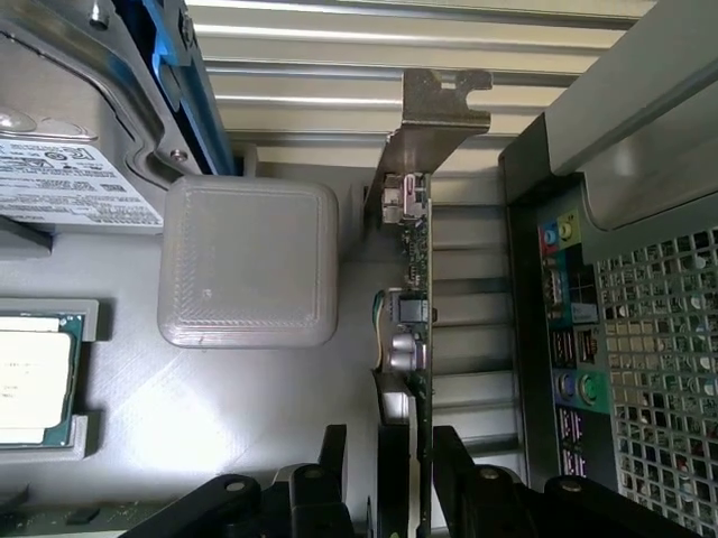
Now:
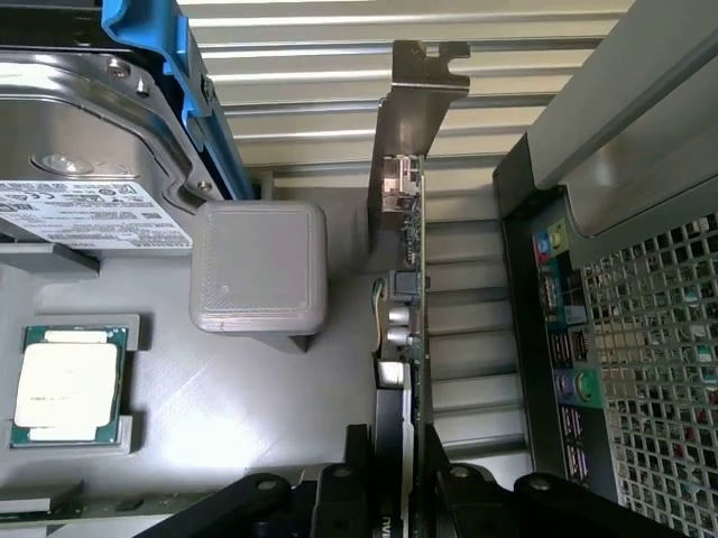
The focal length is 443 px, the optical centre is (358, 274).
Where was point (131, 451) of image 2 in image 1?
[86, 454]
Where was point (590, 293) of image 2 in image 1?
[604, 291]
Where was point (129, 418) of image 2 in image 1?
[84, 418]
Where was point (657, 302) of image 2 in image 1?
[687, 308]
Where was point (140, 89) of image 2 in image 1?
[95, 17]
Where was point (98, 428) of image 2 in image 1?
[46, 430]
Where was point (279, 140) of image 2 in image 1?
[263, 107]
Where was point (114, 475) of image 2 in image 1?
[68, 481]
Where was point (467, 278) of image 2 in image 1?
[463, 268]
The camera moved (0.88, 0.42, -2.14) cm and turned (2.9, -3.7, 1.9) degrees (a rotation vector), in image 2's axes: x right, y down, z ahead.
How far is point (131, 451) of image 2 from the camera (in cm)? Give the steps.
Match in image 1: (86, 454)
Lens distortion: small
Without the rotation = (86, 454) rotated by (-2.9, 3.7, -1.9) degrees = (125, 482)
Shift in y = 482 − 451 = 31 px
Pixels from centre = 482 − 274 = 208 px
Depth = (focal length × move down − pixels from centre × move ahead) ÷ shift = (443 × 0.42 − 208 × (-2.14)) ÷ 31 = (186.06 − (-445.12)) ÷ 31 = 631.18 ÷ 31 = 20.4 cm
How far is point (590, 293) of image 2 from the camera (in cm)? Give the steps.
Match in image 1: (604, 291)
Lens distortion: small
Without the rotation = (604, 291) rotated by (-2.9, 3.7, -1.9) degrees = (644, 306)
Shift in x = 644 − 590 = 54 px
Pixels from centre = 644 − 358 = 286 px
Depth = (focal length × move right − pixels from centre × move ahead) ÷ shift = (443 × 0.88 − 286 × (-2.14)) ÷ 54 = (389.84 − (-612.04)) ÷ 54 = 1001.88 ÷ 54 = 18.6 cm
